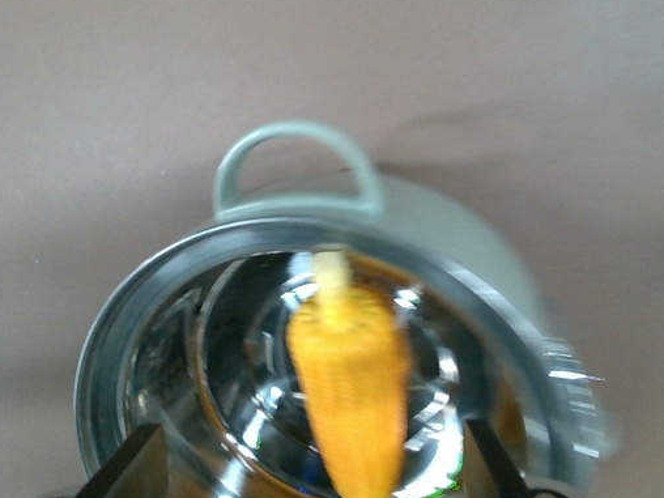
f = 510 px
### Quick one: depth of the spot at pixel (90, 94)? Use cm. Just the number.
35.8

### the spot at pixel (416, 25) further than 50 cm from cam
no

### Is the spot at pixel (335, 43) nearer the camera than the spot at pixel (79, 249), or is it the reverse?
spot at pixel (335, 43)

### Can you tell me which is farther away, the spot at pixel (109, 345) or the spot at pixel (575, 140)?
spot at pixel (575, 140)

### What's the as-the-crow-flies distance from the spot at pixel (79, 249) to the spot at pixel (575, 140)? Use cm. Just the number.
35.9

### the depth at the spot at pixel (41, 17)? Use cm. Just the number.
35.2

### Between the spot at pixel (416, 25) and the spot at pixel (41, 17), what's the distance? Use cm. Just the number.
25.8

